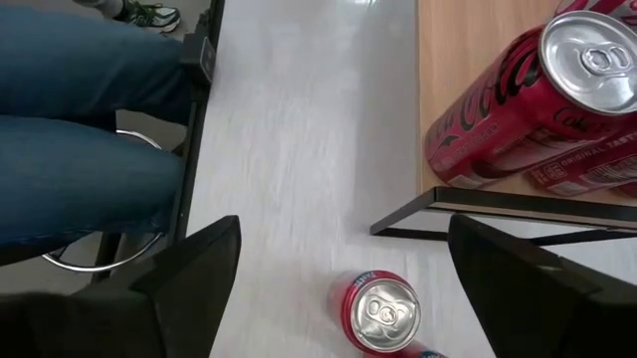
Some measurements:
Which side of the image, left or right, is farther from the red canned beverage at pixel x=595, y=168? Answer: left
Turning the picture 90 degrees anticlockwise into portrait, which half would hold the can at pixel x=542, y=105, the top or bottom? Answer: top
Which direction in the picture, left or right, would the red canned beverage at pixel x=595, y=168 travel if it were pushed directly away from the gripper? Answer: right
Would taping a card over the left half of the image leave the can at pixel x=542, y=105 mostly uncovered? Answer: yes
